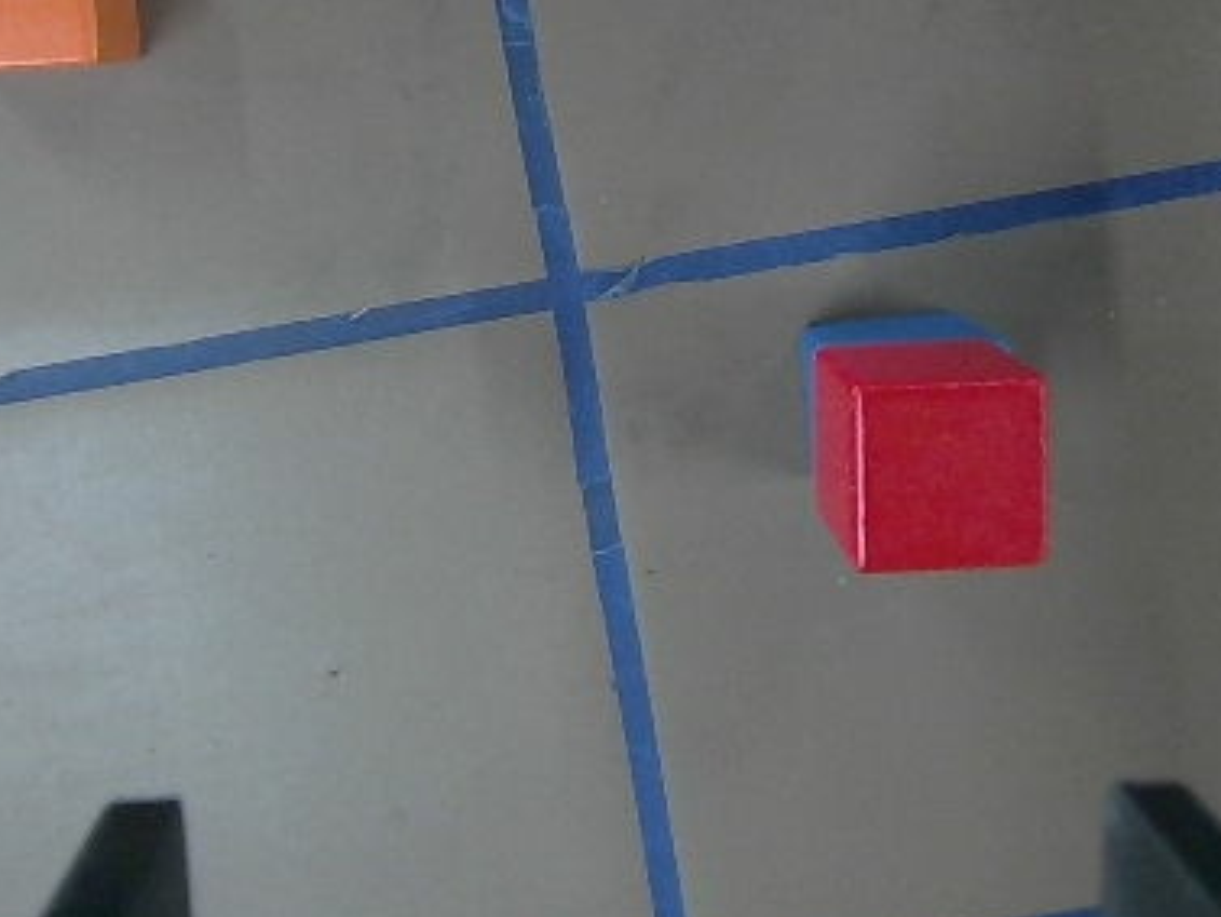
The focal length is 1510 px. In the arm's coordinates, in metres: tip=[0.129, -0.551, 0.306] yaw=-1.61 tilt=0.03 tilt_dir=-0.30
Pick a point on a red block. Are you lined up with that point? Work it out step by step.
Red block: pixel (931, 435)
Going straight down, the gripper lands at: (560, 382)
Offset right in the image ≈ 0.090 m
Offset up in the image ≈ -0.001 m
Image right, in the arm's axes = (cos(yaw), sin(yaw)) = (cos(-1.61), sin(-1.61)) = (-0.039, -0.999)
Image up, in the arm's axes = (-sin(yaw), cos(yaw)) = (0.999, -0.039)
Move = offset right · image right + offset up · image up = 0.090 · (-0.039, -0.999) + (-0.001) · (0.999, -0.039) = (-0.005, -0.090) m
New position = tip + move = (0.129, -0.551) + (-0.005, -0.090) = (0.124, -0.641) m
Distance to move = √((-0.005)² + (-0.090)²) = 0.090 m
Lined up (within 0.02 m)? 0.090 ≥ 0.02, so no
